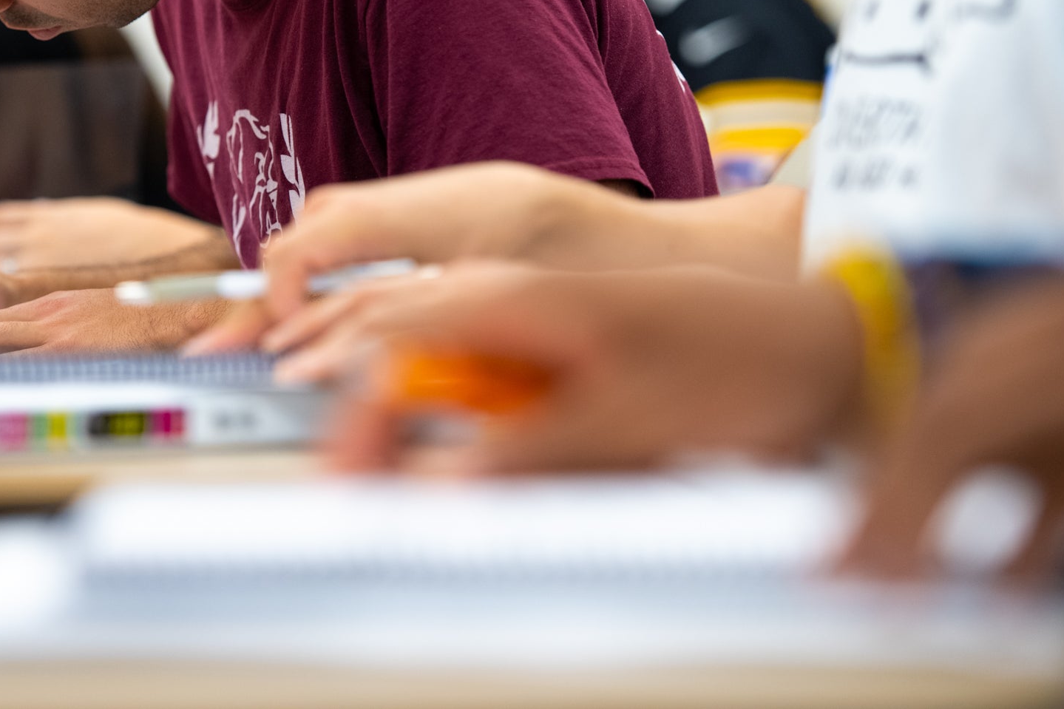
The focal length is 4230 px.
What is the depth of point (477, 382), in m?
1.716
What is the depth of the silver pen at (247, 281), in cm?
196.3
